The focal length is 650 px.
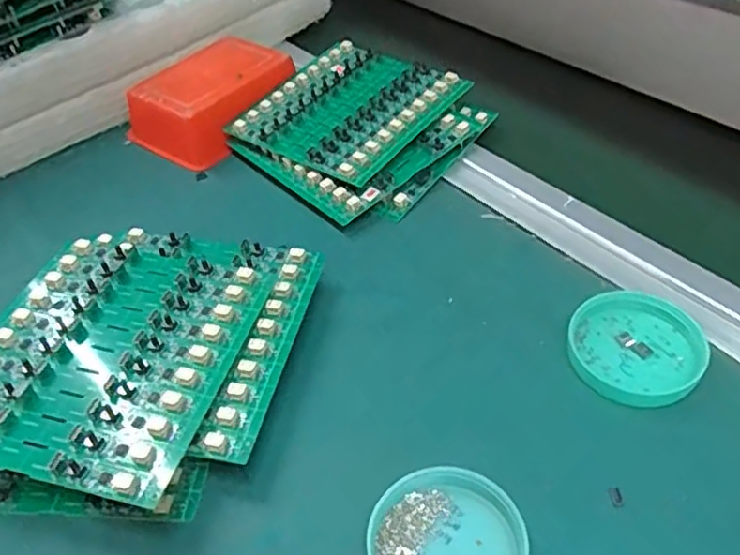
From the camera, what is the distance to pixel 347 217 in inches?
16.71

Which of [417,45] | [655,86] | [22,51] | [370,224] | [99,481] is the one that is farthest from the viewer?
[417,45]

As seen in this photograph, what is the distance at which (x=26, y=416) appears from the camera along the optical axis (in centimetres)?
30.5

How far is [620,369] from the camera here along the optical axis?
1.100ft

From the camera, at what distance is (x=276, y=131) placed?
47.7 cm

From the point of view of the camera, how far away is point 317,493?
0.299 meters

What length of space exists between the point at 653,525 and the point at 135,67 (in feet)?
1.616

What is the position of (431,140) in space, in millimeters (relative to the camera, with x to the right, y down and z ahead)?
(44, -98, 463)

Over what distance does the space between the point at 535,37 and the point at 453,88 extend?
0.174 meters

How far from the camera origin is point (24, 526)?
0.983 feet

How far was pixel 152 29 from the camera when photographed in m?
0.527

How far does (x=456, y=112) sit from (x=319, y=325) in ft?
0.688

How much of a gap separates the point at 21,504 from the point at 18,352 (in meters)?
0.075

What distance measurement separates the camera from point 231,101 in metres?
0.497

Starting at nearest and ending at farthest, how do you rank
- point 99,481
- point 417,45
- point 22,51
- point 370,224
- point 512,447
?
point 99,481, point 512,447, point 370,224, point 22,51, point 417,45

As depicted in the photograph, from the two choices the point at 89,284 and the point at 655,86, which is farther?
the point at 655,86

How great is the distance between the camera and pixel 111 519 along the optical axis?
29.9 cm

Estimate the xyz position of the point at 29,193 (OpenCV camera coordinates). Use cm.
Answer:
(-25.7, -6.3, 49.1)

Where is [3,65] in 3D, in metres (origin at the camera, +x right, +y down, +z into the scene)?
(-0.268, -0.155, 0.476)

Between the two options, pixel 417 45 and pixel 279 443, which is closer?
pixel 279 443

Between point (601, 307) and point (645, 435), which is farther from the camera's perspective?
point (601, 307)

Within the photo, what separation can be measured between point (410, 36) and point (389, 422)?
1.542 feet

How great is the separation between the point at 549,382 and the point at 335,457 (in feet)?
0.381
